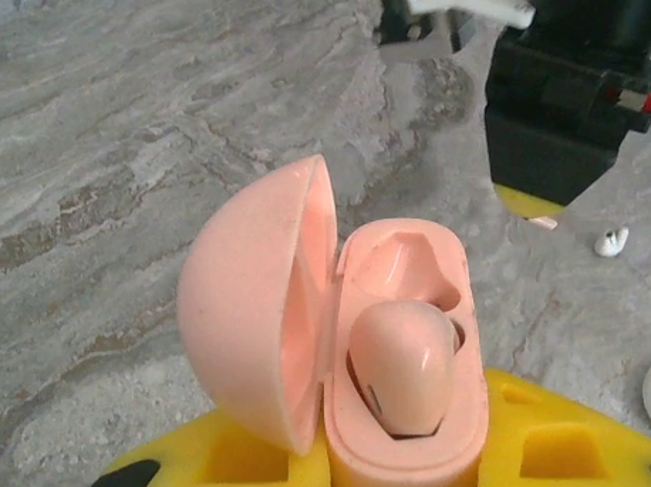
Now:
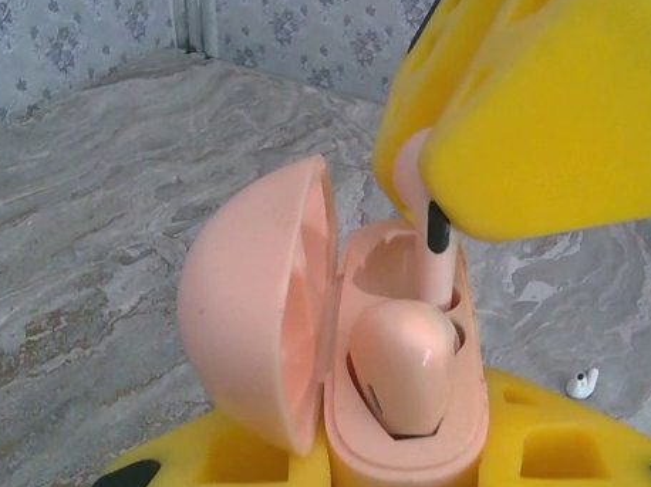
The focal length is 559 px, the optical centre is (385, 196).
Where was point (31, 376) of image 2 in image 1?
[69, 245]
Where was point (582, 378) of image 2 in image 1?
[611, 236]
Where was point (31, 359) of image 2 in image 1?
[67, 230]
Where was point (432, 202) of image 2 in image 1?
moved
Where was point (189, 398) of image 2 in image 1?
hidden
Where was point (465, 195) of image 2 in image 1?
moved
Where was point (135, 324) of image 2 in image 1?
[162, 196]
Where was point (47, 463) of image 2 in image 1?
[90, 319]
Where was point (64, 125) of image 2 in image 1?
[79, 12]
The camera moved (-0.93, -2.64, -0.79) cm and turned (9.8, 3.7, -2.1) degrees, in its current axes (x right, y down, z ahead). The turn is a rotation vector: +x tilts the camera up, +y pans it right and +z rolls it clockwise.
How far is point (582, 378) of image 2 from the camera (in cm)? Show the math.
Same point in image 1: (611, 236)
Lens distortion: small
Corrected for the turn = (611, 236) rotated by (-9.8, -3.7, 2.1) degrees = (572, 340)
Disparity in y = 340 - 378 = -38 px
Pixels from centre = 340 - 196 = 144 px
Depth = (focal length * move down - pixels from centre * move ahead) / disparity = (559 * (-2.64) - 144 * (-0.79)) / (-38) = (-1475.76 - (-113.76)) / (-38) = -1362 / (-38) = 35.8 cm
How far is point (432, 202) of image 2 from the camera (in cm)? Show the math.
Same point in image 1: it moved, so can't triangulate
Estimated depth ~ 6.8 cm
